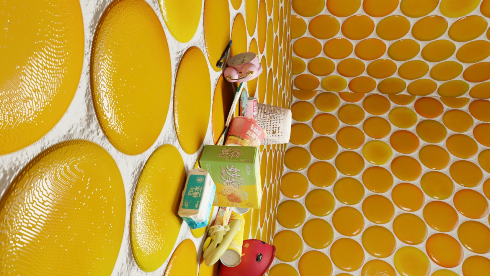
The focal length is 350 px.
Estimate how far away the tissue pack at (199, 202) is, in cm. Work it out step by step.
Edge pixels: (204, 170), (190, 228)
Physical size parallel to the image plane ≈ 15.0 cm
Size in the image = √((204 - 190)² + (228 - 170)²) = 60 px
Depth = focal length × physical size / size in the image = 350 × 15.0 / 60 = 87.5 cm
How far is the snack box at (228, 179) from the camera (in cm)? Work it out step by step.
Edge pixels: (230, 146), (231, 207)
Physical size parallel to the image plane ≈ 18.0 cm
Size in the image = √((231 - 230)² + (207 - 146)²) = 61 px
Depth = focal length × physical size / size in the image = 350 × 18.0 / 61 = 103.3 cm
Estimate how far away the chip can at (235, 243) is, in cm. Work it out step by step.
Edge pixels: (240, 214), (228, 267)
Physical size parallel to the image plane ≈ 18.9 cm
Size in the image = √((240 - 228)² + (267 - 214)²) = 54 px
Depth = focal length × physical size / size in the image = 350 × 18.9 / 54 = 122.5 cm
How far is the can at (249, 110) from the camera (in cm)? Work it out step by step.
Edge pixels: (249, 97), (249, 117)
Physical size parallel to the image plane ≈ 8.2 cm
Size in the image = 117 - 97 = 20 px
Depth = focal length × physical size / size in the image = 350 × 8.2 / 20 = 143.5 cm
